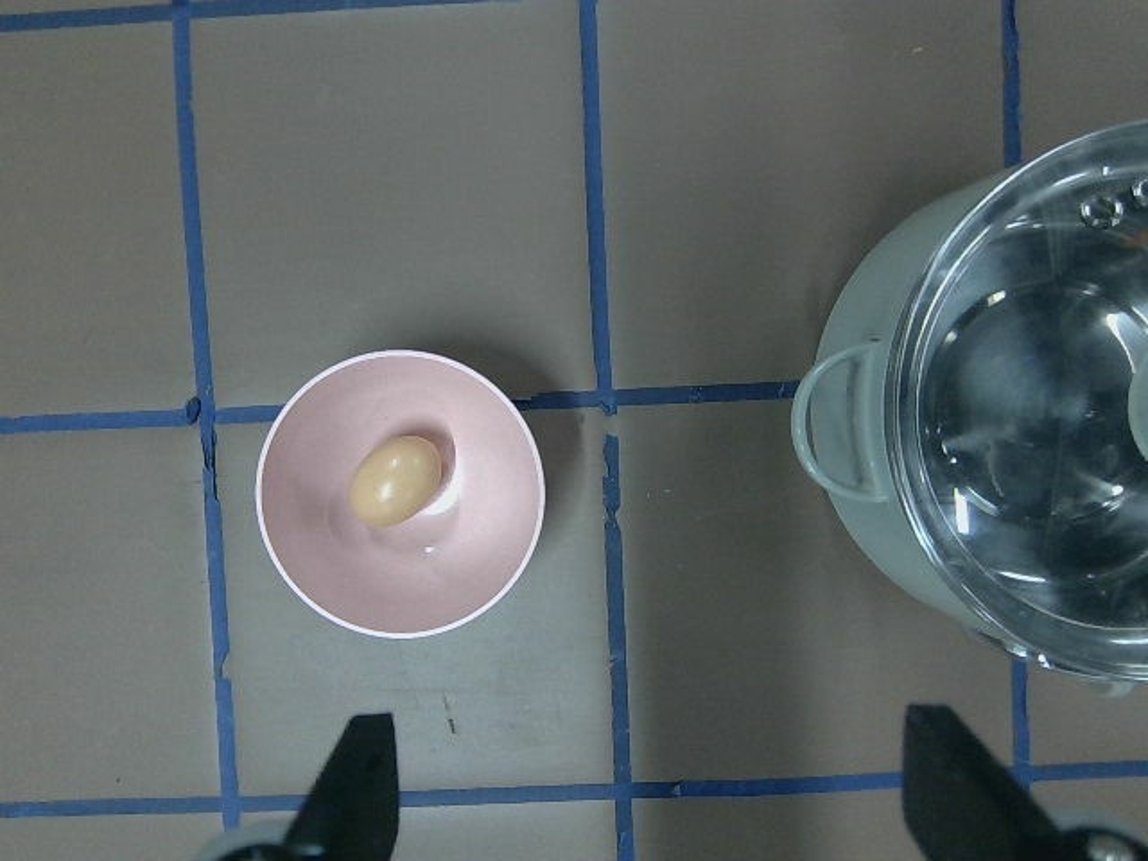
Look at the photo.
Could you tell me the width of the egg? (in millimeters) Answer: About 57 mm across.
